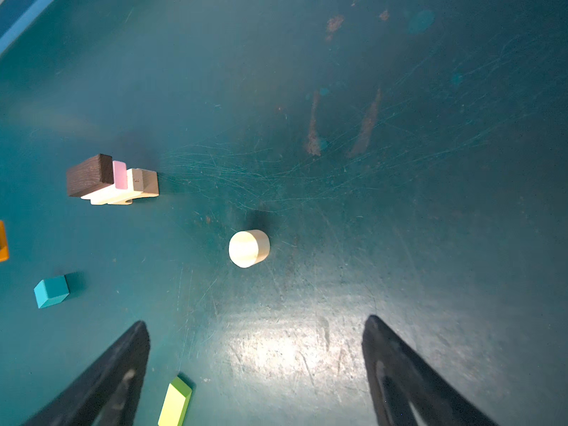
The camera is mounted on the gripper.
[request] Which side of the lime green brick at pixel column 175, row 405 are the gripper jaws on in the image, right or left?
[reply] Right.
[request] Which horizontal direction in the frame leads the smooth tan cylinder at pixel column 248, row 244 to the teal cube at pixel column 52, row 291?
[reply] Left.
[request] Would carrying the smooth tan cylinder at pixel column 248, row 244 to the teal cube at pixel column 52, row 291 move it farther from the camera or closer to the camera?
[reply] Farther.
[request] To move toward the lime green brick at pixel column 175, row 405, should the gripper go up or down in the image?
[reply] Down.
